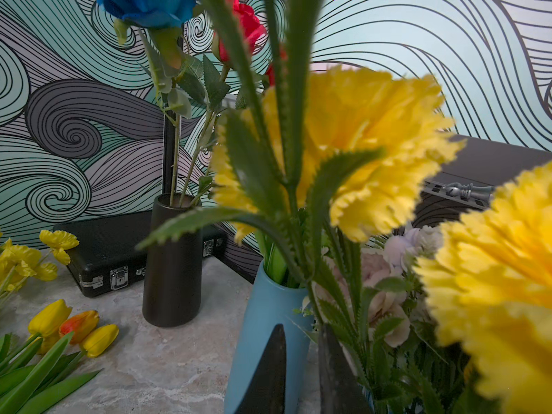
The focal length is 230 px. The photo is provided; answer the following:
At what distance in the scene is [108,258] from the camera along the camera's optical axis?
0.483m

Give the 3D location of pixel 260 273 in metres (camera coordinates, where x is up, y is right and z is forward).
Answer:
(-0.069, -0.015, 0.261)

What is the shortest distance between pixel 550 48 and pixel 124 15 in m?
0.461

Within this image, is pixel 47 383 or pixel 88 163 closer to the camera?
pixel 47 383

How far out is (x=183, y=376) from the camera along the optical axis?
0.367 m

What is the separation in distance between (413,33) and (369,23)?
0.077 metres

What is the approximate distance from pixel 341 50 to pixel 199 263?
0.456 metres

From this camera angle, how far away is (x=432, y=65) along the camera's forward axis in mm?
339

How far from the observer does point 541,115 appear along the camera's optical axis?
272 millimetres

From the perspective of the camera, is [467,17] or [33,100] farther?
[33,100]

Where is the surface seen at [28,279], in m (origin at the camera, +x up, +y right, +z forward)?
(-0.127, -0.462, 0.486)

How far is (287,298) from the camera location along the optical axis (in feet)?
0.799

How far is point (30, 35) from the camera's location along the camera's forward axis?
504mm

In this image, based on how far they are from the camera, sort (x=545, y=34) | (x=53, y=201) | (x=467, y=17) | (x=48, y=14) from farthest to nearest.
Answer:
1. (x=53, y=201)
2. (x=48, y=14)
3. (x=467, y=17)
4. (x=545, y=34)

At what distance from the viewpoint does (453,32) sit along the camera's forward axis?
316 millimetres

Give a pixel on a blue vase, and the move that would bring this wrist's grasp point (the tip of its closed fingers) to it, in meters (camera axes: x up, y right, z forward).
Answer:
(264, 322), offset (-0.068, -0.020, 0.162)

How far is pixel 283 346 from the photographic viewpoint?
8.1 centimetres

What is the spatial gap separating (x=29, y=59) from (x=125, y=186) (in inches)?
12.25
